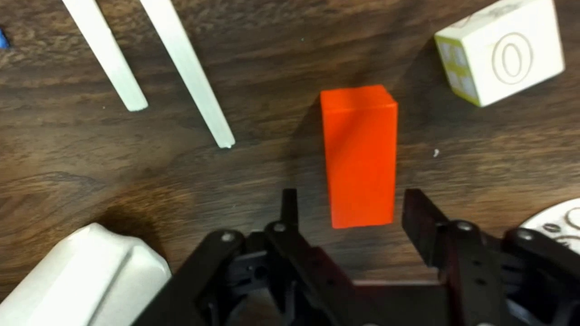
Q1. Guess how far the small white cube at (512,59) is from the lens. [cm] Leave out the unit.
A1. 12.0

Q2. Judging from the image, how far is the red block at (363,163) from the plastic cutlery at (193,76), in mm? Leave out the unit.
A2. 86

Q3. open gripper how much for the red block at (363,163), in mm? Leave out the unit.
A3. 29

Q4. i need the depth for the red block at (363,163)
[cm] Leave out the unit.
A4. 13.6

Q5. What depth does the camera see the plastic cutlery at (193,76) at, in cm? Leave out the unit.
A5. 15.2

